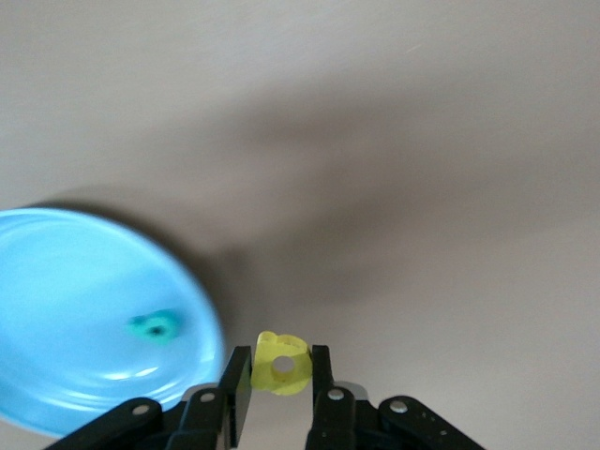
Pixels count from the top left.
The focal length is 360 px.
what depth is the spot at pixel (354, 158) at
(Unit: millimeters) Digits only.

222

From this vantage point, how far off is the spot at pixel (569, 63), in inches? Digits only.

7.9

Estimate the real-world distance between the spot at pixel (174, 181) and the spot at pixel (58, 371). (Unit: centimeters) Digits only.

18.5

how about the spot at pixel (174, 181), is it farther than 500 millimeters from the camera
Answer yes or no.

No

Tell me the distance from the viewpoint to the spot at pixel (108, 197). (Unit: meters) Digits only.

0.230

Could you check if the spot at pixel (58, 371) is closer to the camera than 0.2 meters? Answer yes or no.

No

